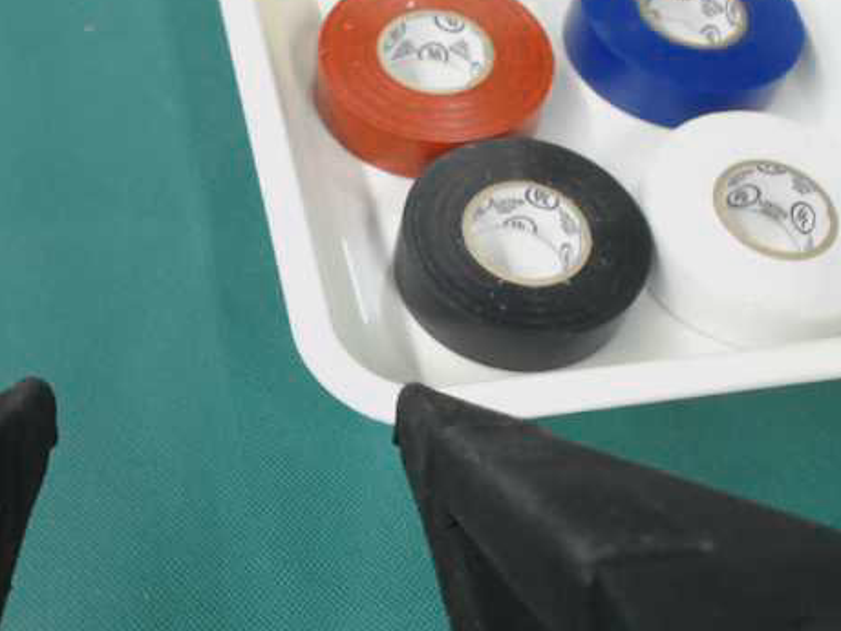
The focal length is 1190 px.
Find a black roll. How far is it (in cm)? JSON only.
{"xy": [501, 317], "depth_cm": 32.1}
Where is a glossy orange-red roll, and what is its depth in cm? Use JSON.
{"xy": [432, 61], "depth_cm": 39.8}
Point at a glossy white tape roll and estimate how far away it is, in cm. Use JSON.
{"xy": [745, 187], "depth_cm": 35.8}
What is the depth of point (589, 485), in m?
0.108
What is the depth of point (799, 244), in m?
0.357
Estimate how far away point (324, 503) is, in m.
0.311
